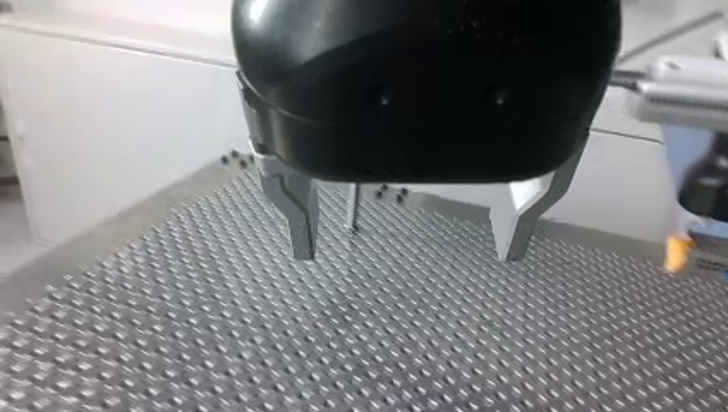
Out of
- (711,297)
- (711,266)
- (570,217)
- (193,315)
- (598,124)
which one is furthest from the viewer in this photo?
(570,217)

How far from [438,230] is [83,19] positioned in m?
1.461

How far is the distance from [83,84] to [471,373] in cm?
143.9

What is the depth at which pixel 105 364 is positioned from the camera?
39.2cm

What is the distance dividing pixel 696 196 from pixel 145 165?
1437 millimetres

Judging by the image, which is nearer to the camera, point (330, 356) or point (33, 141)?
point (330, 356)

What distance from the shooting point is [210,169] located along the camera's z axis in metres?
0.741

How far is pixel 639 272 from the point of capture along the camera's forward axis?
60.8 centimetres

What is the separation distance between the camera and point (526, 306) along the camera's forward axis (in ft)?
1.714

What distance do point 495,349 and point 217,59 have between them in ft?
3.620

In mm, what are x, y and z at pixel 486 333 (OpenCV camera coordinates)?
(106, 101, 473)

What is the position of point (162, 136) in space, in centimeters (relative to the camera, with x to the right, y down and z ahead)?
(-57.0, -23.6, 143.7)

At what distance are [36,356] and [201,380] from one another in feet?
0.411

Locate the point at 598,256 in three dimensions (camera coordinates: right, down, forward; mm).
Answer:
(275, 41, 630)

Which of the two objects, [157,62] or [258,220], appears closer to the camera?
[258,220]

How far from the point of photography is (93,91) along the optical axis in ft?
4.748

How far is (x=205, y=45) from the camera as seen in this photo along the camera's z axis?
138.7cm

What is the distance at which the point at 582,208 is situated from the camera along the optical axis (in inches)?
44.86

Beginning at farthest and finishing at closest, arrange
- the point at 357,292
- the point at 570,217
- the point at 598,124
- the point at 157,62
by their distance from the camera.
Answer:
the point at 157,62
the point at 570,217
the point at 598,124
the point at 357,292

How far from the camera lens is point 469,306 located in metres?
0.509

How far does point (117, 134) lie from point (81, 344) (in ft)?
4.027

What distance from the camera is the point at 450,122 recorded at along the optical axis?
8.4cm

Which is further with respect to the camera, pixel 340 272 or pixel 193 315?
pixel 340 272
